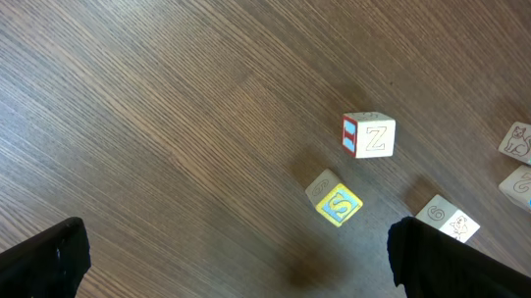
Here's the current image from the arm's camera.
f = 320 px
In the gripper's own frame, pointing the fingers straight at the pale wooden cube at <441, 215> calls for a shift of 172 mm right and 122 mm down.
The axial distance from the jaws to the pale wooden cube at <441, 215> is 142 mm.
